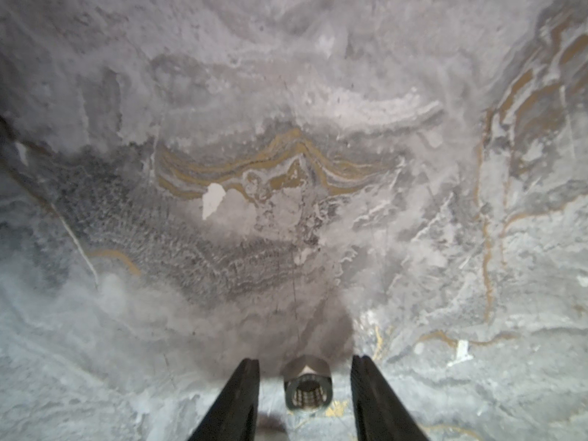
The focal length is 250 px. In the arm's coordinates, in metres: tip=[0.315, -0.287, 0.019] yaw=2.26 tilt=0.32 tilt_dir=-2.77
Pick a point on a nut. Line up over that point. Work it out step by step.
Nut: pixel (308, 371)
Where the gripper would land: (304, 362)
Offset right in the image ~ 0.001 m
Offset up in the image ~ -0.003 m
Image right, in the arm's axes = (cos(yaw), sin(yaw)) = (cos(2.26), sin(2.26)) = (-0.636, 0.772)
Image up, in the arm's axes = (-sin(yaw), cos(yaw)) = (-0.772, -0.636)
Move = offset right * image right + offset up * image up = 0.001 * (-0.636, 0.772) + (-0.003) * (-0.772, -0.636) = (0.002, 0.003) m
Goal = tip + move = (0.315, -0.287) + (0.002, 0.003) = (0.317, -0.284) m
Distance to move = sqrt(0.002**2 + 0.003**2) = 0.004 m
Lined up to begin with (within 0.02 m)? 0.004 < 0.02, so yes
